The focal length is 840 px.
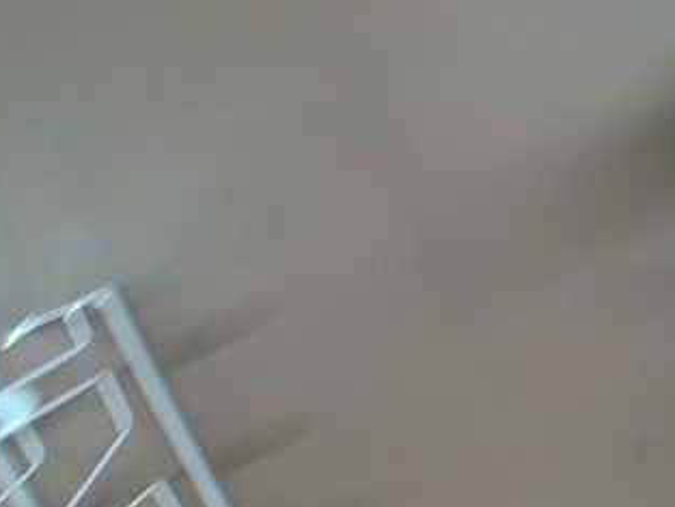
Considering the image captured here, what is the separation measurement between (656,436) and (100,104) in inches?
17.88

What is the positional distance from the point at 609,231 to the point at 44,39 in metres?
0.404

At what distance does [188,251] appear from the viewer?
0.598 m

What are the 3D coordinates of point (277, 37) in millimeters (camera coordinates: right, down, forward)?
(-39, -143, 578)

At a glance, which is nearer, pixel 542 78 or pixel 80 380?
pixel 542 78

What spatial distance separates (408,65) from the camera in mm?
571

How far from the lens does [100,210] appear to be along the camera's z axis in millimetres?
601

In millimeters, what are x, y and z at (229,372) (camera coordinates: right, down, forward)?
(-76, 86, 604)

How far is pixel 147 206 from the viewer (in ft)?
1.960

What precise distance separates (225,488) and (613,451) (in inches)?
11.23

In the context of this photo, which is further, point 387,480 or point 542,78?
point 387,480

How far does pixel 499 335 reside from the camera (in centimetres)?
58.3

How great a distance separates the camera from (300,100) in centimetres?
58.1

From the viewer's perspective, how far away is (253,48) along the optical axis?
580mm

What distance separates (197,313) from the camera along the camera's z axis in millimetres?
602

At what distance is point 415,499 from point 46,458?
270 mm

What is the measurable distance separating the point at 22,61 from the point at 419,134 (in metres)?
0.271

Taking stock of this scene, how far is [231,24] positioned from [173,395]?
0.260 meters

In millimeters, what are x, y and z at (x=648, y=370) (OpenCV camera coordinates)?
(222, 83, 575)

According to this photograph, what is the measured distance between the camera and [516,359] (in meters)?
0.583

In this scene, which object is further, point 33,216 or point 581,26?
point 33,216
